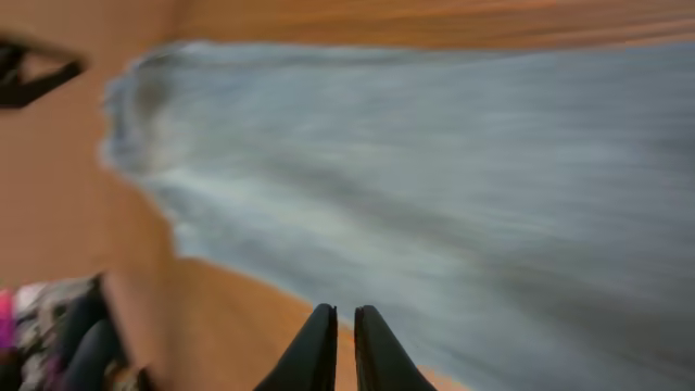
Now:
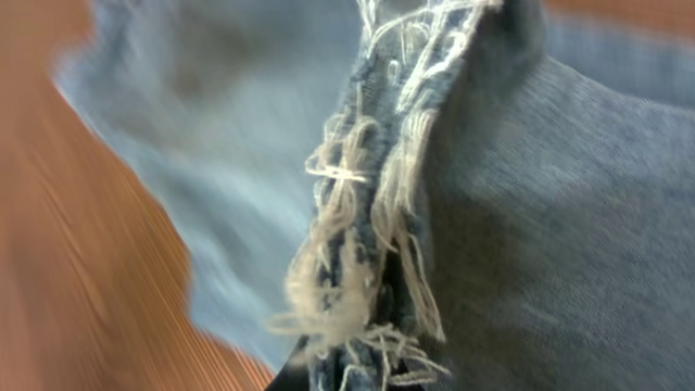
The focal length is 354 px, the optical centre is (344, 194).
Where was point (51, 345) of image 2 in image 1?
[149, 299]
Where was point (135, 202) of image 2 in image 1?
[159, 204]
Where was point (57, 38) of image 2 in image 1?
[106, 121]
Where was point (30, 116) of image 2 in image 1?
[110, 176]
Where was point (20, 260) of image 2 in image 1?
[127, 262]
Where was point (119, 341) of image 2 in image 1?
[170, 281]
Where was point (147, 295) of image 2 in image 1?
[173, 251]
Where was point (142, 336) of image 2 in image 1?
[176, 273]
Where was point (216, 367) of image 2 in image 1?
[201, 271]
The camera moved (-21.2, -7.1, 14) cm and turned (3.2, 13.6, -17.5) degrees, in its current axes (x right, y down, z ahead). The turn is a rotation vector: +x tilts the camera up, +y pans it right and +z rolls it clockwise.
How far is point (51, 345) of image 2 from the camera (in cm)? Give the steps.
Match in image 1: (149, 299)
Lens distortion: small
Without the rotation = (149, 299) rotated by (-3.2, -13.6, 17.5) degrees = (-17, 252)
Shift in y = 252 − 345 = -93 px
Pixels from centre = 252 − 194 = 58 px
Depth = (focal length × move down − pixels from centre × move ahead) ÷ shift = (354 × (-7.1) − 58 × 14) ÷ (-93) = (-2513.4 − 812) ÷ (-93) = -3325.4 ÷ (-93) = 35.8 cm
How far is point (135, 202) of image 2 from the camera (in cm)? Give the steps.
Match in image 1: (159, 204)
Lens distortion: small
Without the rotation = (159, 204) rotated by (-3.2, -13.6, 17.5) degrees = (40, 147)
Shift in x = 40 − 135 = -95 px
Pixels from centre = 40 − 344 = -304 px
Depth = (focal length × move right − pixels from centre × move ahead) ÷ shift = (354 × (-21.2) − (-304) × 14) ÷ (-95) = (-7504.8 − (-4256)) ÷ (-95) = -3248.8 ÷ (-95) = 34.2 cm
